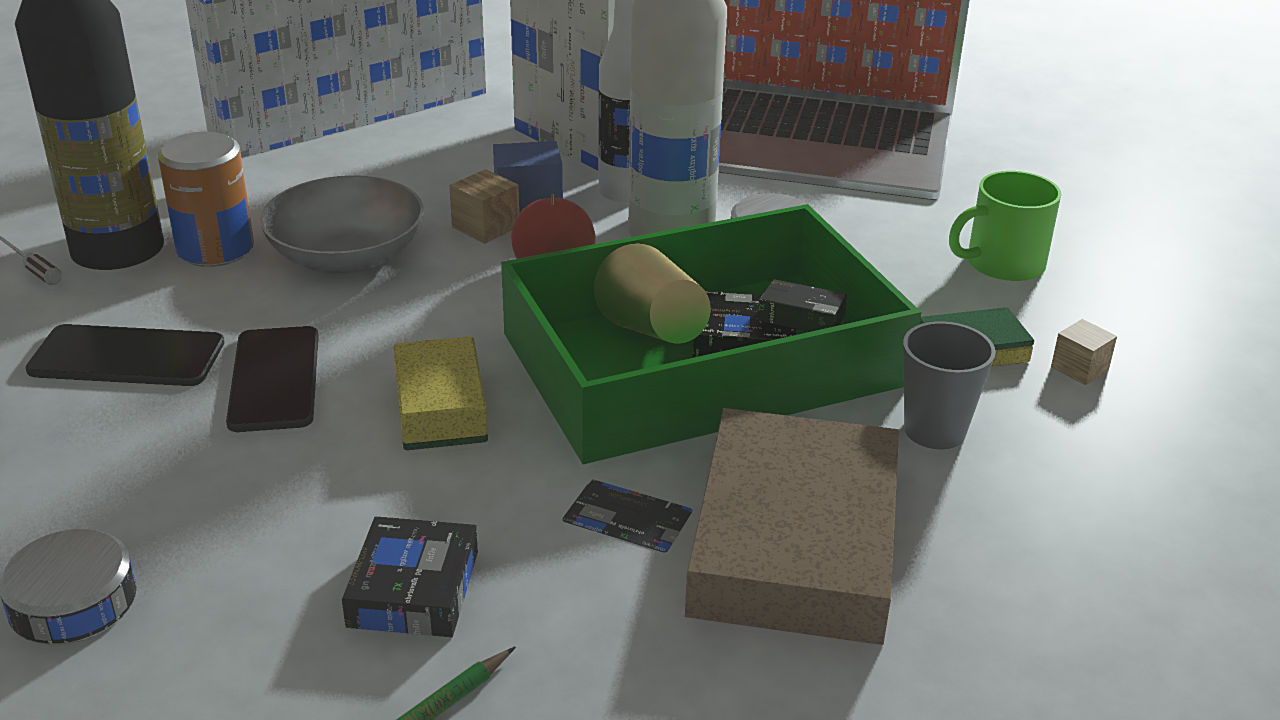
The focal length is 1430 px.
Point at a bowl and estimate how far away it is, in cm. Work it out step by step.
Position in the image: (342, 222)
Edges: (261, 224), (420, 224)
Size in the image = 420 - 261 = 159 px
Real size ≈ 15.1 cm
Distance = focal length × real size / size in the image = 1430 × 15.1 / 159 = 135.8 cm
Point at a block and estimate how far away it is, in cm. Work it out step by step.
Position in the image: (530, 169)
Edges: (505, 178), (562, 174)
Size in the image = √((562 - 505)² + (178 - 174)²) = 57 px
Real size ≈ 5.7 cm
Distance = focal length × real size / size in the image = 1430 × 5.7 / 57 = 143.0 cm
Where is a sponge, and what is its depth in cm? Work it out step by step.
Position in the image: (440, 393)
Edges: (398, 397), (482, 388)
Size in the image = √((482 - 398)² + (397 - 388)²) = 84 px
Real size ≈ 6.7 cm
Distance = focal length × real size / size in the image = 1430 × 6.7 / 84 = 114.1 cm
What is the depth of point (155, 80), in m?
1.720
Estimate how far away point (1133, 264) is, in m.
1.403
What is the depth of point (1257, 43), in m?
1.882
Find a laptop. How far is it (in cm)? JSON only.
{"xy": [841, 92], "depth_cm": 167.5}
